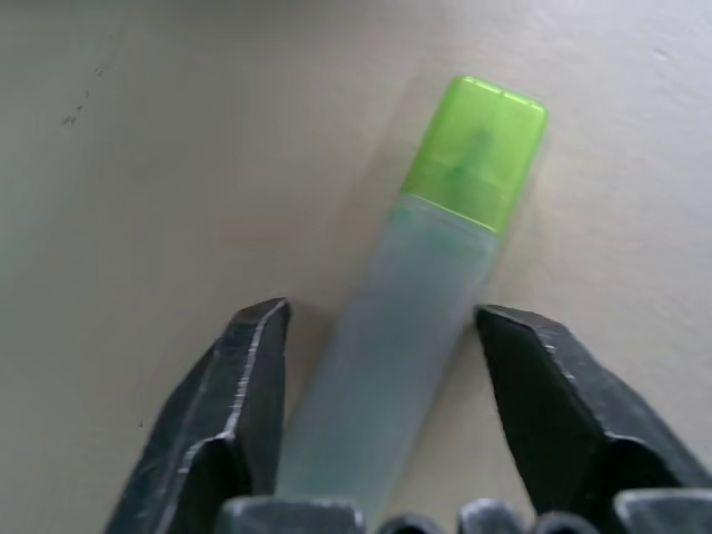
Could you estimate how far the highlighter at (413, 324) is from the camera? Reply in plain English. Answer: From the viewpoint of this photo, the highlighter at (413, 324) is 3.7 inches away.
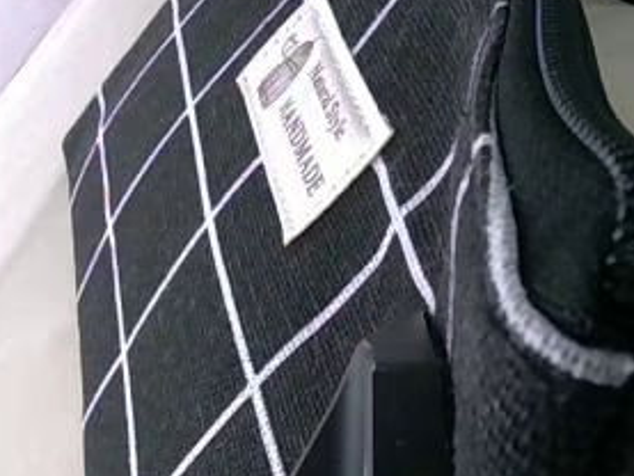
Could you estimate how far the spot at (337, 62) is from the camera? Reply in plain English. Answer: From the viewpoint of this photo, the spot at (337, 62) is 6.4 inches away.
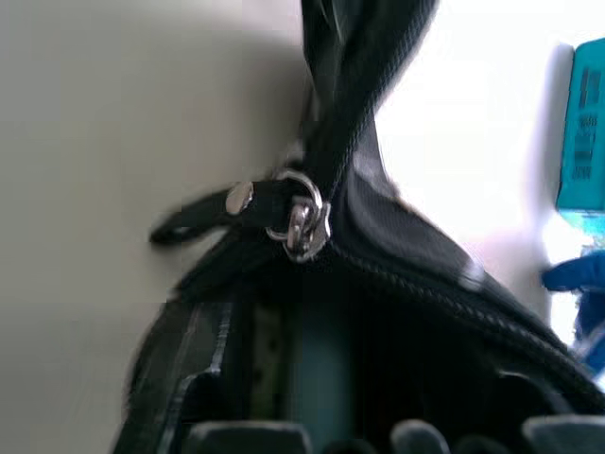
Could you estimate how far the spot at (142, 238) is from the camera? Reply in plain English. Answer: From the viewpoint of this photo, the spot at (142, 238) is 4.7 inches away.
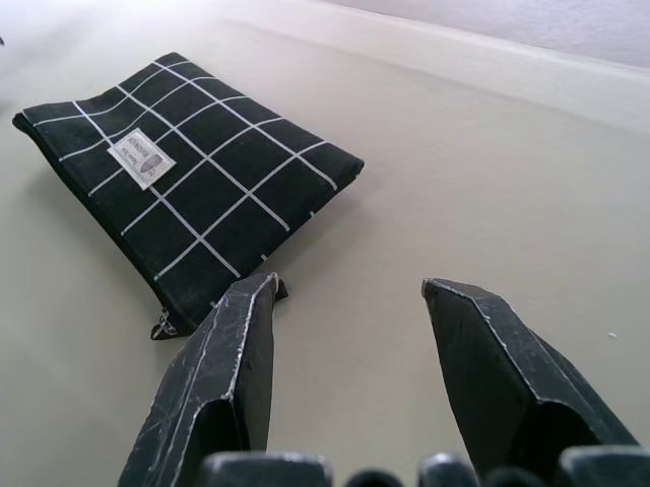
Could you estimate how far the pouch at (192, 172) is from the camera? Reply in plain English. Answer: From the viewpoint of this photo, the pouch at (192, 172) is 9.4 inches away.
